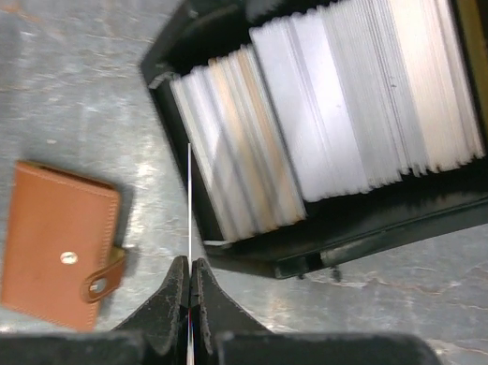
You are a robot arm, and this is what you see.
object width the card holder near (62, 261) ... 0.084 meters
farther one between the card holder near (62, 261) and the black tray near (345, 228) ... the card holder
